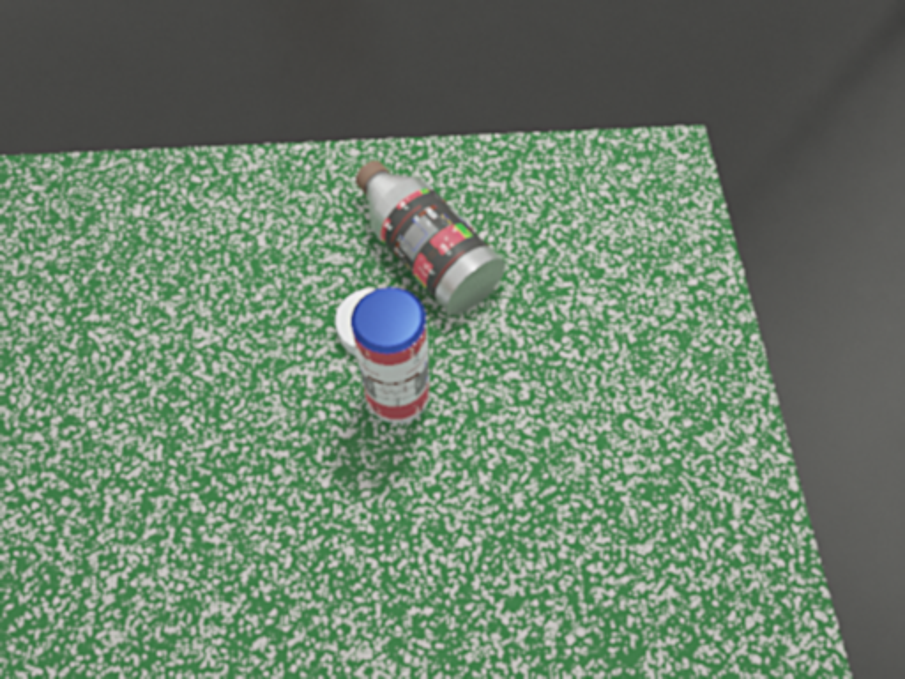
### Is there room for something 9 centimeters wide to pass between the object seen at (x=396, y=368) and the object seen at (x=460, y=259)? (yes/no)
no

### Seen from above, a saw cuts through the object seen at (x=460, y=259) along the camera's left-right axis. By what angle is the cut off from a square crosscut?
39°

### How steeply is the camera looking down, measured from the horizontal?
62°

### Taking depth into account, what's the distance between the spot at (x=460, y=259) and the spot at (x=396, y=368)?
13 centimeters

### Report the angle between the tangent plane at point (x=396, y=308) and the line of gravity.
90°

